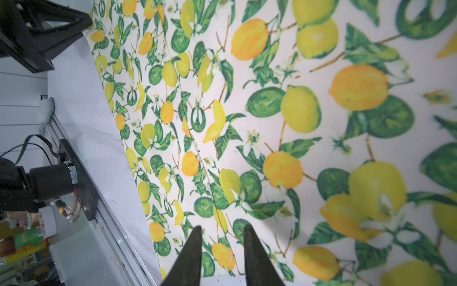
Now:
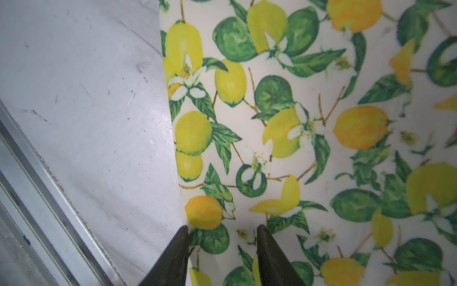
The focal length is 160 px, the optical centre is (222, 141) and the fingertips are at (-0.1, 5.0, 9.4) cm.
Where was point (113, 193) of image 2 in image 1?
[139, 230]
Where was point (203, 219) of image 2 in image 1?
[157, 235]
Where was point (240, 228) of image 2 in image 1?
[174, 237]
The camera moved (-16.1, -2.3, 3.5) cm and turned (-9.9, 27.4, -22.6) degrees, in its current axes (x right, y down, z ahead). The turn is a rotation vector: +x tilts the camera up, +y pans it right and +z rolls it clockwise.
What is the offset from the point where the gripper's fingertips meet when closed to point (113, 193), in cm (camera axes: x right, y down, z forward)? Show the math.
Match in image 1: (139, 230)
Lens distortion: small
Without the rotation = (139, 230) rotated by (9.9, -27.4, 22.6) degrees = (-33, 161)
Shift in x = -33 - 113 = -146 px
Pixels from centre = -33 - 222 = -255 px
Depth = (focal length × move right - pixels from centre × move ahead) / shift = (160 × (-16.1) - (-255) × 3.5) / (-146) = (-2576 - (-892.5)) / (-146) = -1683.5 / (-146) = 11.5 cm
Right of the camera ≈ -7.8 cm
Down from the camera ≈ 3.5 cm
Offset = (right, down, depth) - fingertips = (-7.8, 3.5, 11.5) - (-0.1, 5.0, 9.4) = (-7.7, -1.5, 2.1) cm
Between the fingers? no
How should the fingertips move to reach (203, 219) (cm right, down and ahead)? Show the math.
Match in image 1: (157, 235)
Lens distortion: small
Without the rotation = (157, 235) rotated by (9.9, -27.4, 22.6) degrees = (4, 174)
Shift in x = 4 - 203 = -199 px
Pixels from centre = 4 - 222 = -218 px
Depth = (focal length × move right - pixels from centre × move ahead) / shift = (160 × (-16.1) - (-218) × 3.5) / (-199) = (-2576 - (-763)) / (-199) = -1813 / (-199) = 9.1 cm
Right of the camera ≈ -1.1 cm
Down from the camera ≈ 4.2 cm
Offset = (right, down, depth) - fingertips = (-1.1, 4.2, 9.1) - (-0.1, 5.0, 9.4) = (-1.0, -0.8, -0.3) cm
Between the fingers? yes
